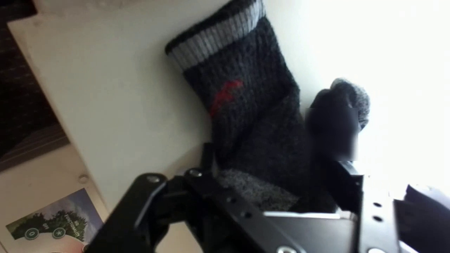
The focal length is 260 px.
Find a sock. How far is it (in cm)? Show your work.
Pixel: (252, 77)
Endpoints: (211, 128), (299, 90)
Apparent size = √((299 - 211)² + (128 - 90)²) = 96 px
Physical size ≈ 5.9 cm
Distance from the camera = focal length · physical size / apparent size = 260 · 5.9 / 96 = 16.0 cm
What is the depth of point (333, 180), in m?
0.149
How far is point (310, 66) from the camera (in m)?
0.169
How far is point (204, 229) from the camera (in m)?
0.105
